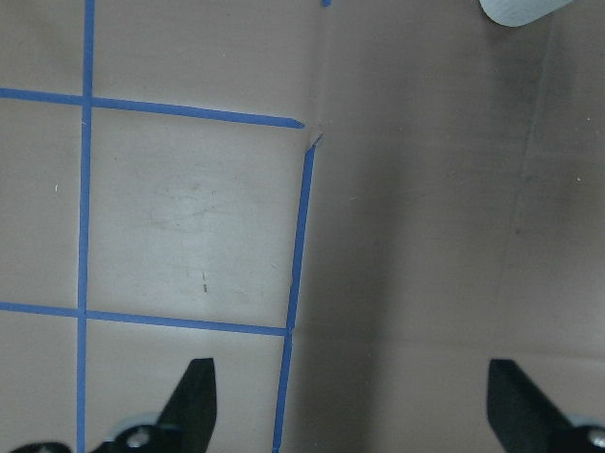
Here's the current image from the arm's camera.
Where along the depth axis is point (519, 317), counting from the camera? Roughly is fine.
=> 52 cm or so.
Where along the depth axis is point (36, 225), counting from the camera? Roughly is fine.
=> 49 cm or so.
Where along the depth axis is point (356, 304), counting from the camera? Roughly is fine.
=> 52 cm or so.
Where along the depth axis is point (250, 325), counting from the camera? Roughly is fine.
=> 52 cm or so.
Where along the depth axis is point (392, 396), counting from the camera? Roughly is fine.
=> 54 cm or so.
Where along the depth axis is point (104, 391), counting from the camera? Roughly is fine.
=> 53 cm or so.
